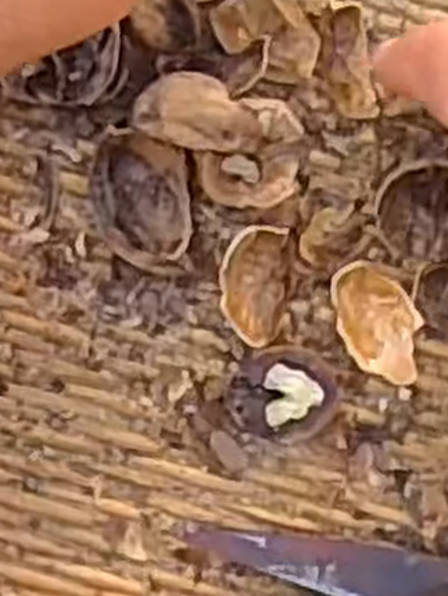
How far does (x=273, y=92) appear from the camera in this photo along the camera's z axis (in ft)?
0.970

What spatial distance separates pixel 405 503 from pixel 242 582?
0.050 meters

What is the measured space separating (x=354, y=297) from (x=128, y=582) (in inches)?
3.86

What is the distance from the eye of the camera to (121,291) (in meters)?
0.293

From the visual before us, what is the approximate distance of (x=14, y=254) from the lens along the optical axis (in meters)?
0.290

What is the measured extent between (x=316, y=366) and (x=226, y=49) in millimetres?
88

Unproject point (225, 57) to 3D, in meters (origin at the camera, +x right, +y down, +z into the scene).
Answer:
(0.000, -0.064, 0.291)

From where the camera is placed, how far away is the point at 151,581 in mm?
293

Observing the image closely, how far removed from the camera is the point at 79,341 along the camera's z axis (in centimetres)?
29.2

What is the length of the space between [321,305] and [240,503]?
0.191ft

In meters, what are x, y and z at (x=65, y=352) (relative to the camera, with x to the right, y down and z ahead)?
(-0.042, 0.015, 0.292)

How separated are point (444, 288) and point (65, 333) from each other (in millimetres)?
104

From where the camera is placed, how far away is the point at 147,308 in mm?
293

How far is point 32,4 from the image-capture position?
142 mm

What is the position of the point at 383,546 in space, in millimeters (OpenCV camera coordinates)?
(43, 67, 295)

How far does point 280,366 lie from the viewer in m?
0.286

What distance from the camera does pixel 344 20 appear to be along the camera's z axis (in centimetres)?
29.2

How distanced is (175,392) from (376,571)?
7.1 centimetres
